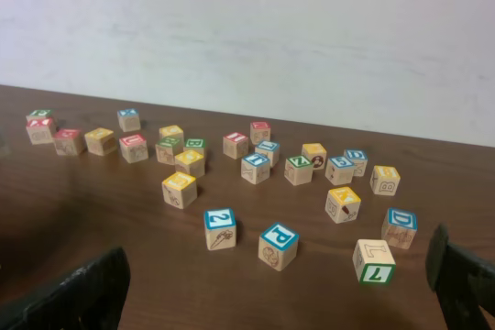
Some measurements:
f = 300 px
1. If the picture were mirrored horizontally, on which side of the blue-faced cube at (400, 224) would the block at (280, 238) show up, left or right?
right
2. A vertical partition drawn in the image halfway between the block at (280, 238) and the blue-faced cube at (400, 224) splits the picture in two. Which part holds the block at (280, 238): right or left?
left
